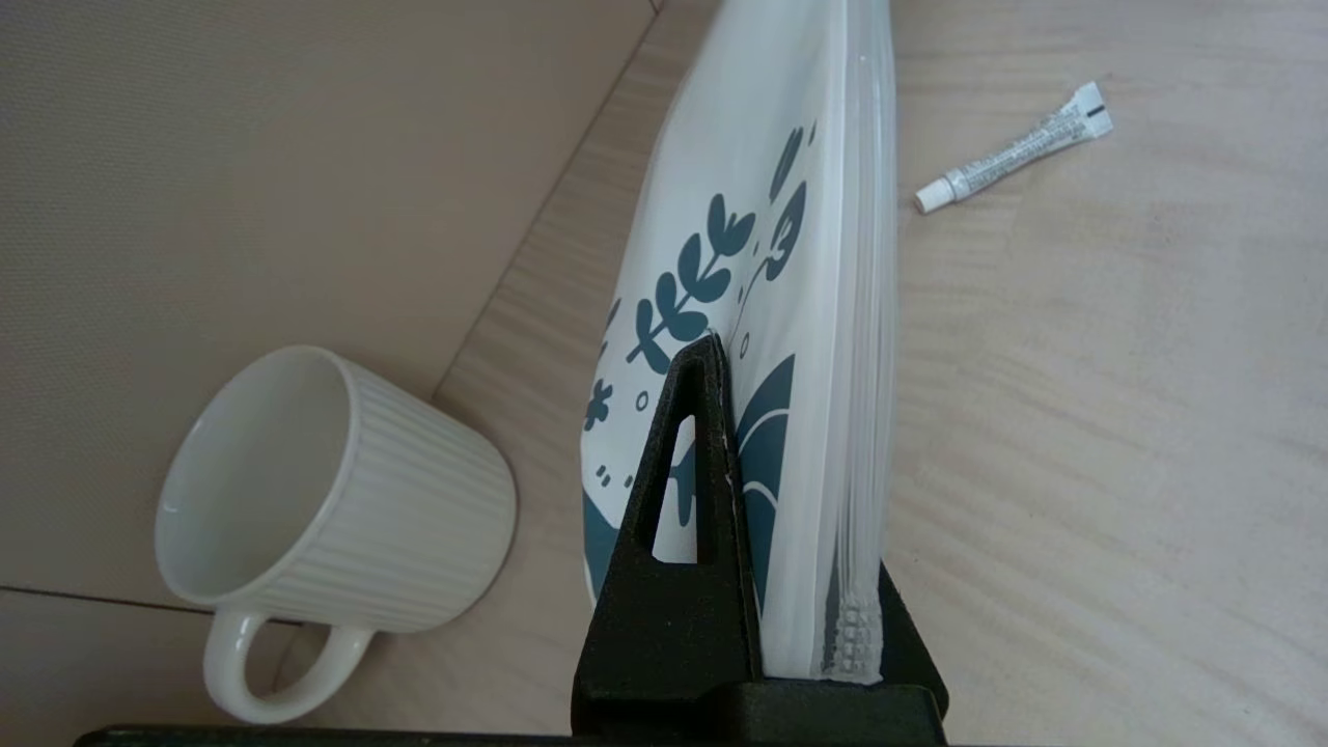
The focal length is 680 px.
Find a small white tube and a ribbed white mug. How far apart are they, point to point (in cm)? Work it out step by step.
Small white tube: pixel (1081, 122), depth ≈ 25.8 cm
Ribbed white mug: pixel (338, 506), depth ≈ 21.5 cm
Difference in the image plane ≈ 30.0 cm
Depth difference = 25.8 - 21.5 = 4.3 cm
Total distance = sqrt(difference in the image plane^2 + depth difference^2) = sqrt(30.0^2 + 4.3^2) = 30.3 cm
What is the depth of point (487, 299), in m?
0.362
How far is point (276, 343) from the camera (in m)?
0.285
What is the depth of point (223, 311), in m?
0.265
